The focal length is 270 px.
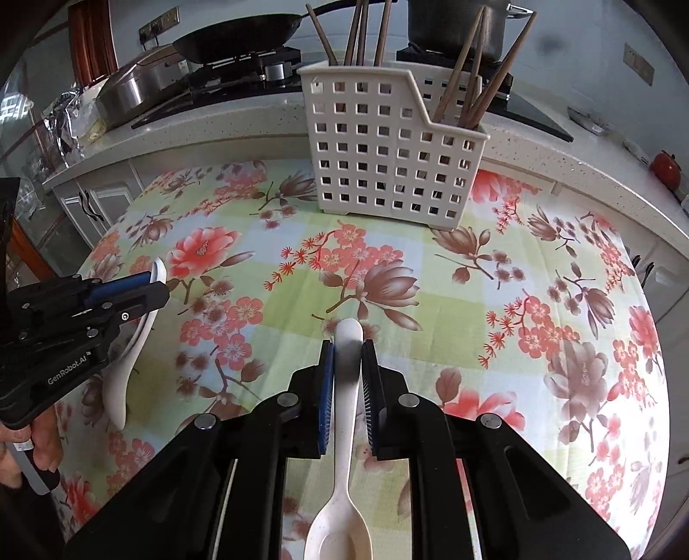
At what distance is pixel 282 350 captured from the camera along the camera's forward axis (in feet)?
0.58

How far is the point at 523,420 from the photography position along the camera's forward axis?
13.6 cm

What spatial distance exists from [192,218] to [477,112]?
0.32m

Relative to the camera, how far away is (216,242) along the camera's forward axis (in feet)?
0.81

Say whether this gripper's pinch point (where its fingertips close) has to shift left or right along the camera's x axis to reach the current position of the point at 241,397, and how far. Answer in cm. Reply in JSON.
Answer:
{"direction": "left", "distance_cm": 7.1}

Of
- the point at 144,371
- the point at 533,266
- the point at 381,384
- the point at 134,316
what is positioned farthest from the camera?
the point at 533,266

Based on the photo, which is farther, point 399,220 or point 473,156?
point 399,220

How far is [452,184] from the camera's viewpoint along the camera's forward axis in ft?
0.66

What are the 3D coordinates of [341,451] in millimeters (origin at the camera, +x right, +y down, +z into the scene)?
(-2, 80, 110)

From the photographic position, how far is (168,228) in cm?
26.9

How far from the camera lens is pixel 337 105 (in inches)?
6.70

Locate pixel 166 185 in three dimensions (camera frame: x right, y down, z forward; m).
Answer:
(-0.299, -0.165, 0.344)

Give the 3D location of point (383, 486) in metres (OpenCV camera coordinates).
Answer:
(0.022, 0.117, 0.121)

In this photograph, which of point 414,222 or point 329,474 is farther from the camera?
point 414,222

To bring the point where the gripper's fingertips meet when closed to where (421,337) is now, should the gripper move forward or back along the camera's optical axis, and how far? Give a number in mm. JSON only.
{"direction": "forward", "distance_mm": 51}

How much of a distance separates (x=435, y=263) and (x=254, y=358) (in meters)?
0.16

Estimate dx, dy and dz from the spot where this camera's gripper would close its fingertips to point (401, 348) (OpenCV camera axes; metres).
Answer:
(0.036, 0.007, 0.047)

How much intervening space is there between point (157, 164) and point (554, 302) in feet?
2.02

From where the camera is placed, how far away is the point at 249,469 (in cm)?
4.9

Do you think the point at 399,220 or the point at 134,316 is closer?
the point at 134,316

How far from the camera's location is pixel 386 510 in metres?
0.11

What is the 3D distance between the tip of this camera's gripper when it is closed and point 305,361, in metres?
0.05

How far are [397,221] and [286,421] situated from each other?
0.723ft

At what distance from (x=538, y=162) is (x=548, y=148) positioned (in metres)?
0.02

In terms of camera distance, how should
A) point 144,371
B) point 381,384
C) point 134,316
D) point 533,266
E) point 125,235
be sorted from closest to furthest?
point 381,384 → point 134,316 → point 144,371 → point 533,266 → point 125,235

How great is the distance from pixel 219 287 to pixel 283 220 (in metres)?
0.10

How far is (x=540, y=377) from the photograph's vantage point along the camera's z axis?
15.2cm
